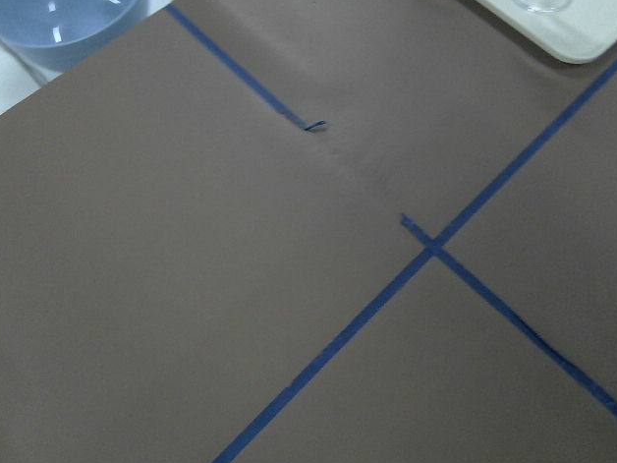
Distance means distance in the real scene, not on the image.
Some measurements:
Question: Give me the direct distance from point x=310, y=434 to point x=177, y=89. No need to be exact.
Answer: Straight line: 352mm.

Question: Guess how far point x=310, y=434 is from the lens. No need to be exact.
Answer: Roughly 349mm from the viewpoint.

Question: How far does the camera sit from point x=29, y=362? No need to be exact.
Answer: Roughly 373mm from the viewpoint.

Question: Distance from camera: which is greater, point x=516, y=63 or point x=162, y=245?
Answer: Point x=516, y=63 is farther.

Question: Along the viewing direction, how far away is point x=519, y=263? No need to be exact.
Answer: About 394mm from the camera.

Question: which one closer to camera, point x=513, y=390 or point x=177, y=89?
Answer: Point x=513, y=390 is in front.

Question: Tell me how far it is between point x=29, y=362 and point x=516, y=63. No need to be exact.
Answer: Looks like 534mm.

